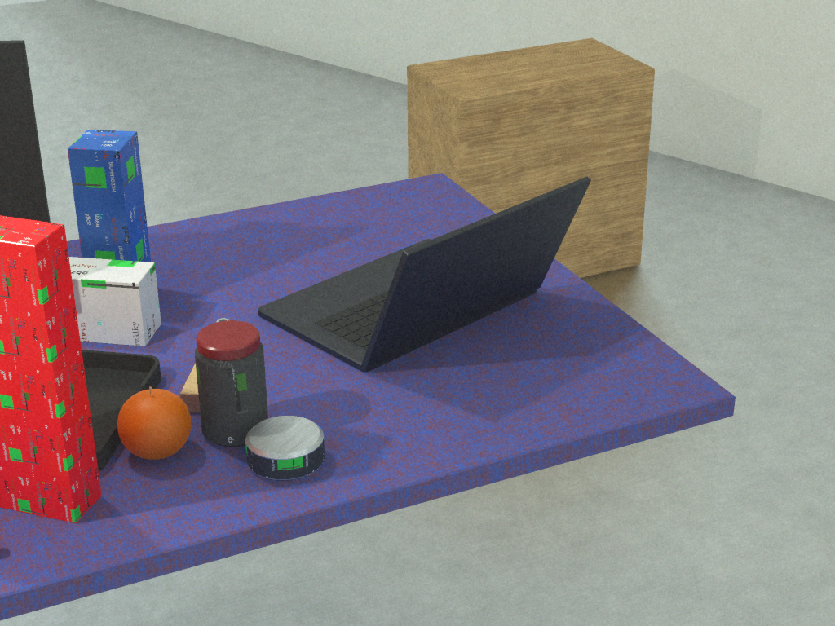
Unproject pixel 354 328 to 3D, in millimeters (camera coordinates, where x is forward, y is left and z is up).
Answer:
(1765, 81, -20)

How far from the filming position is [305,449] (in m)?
1.48

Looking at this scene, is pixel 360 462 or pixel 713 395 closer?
pixel 360 462

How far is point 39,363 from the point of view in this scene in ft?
4.39

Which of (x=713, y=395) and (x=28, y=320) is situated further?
(x=713, y=395)

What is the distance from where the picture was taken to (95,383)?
65.63 inches

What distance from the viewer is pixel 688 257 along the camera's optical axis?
3539 millimetres

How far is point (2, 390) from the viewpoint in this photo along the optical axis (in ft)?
4.49

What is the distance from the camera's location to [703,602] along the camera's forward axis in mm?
2334

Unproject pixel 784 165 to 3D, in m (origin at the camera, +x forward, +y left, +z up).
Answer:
(3.931, -1.044, 0.418)

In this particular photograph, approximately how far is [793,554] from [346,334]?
1.10m

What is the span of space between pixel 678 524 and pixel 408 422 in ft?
3.58

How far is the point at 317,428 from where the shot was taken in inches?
59.60

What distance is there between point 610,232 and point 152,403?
82.30 inches

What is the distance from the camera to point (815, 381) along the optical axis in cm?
298.4

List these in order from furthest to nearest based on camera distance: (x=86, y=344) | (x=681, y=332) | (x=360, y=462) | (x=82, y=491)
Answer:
(x=681, y=332) → (x=86, y=344) → (x=360, y=462) → (x=82, y=491)

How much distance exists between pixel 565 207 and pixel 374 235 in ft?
1.29
